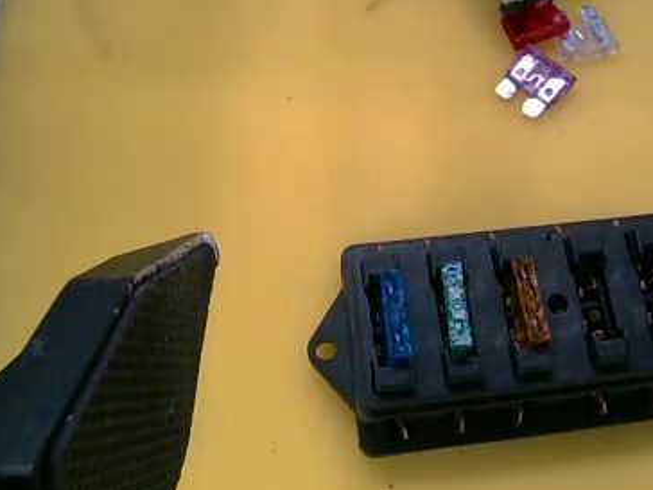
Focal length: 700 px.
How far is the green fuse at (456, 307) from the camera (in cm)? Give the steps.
Real span ≈ 2.1 cm
Edge pixels: (452, 262), (462, 358)
Span in pixels = √((462 − 452)² + (358 − 262)²) = 97 px
Depth = focal length × real span / span in pixels = 700 × 2.1 / 97 = 15.2 cm
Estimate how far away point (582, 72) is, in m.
0.21
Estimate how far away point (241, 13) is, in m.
0.22
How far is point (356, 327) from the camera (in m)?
0.16
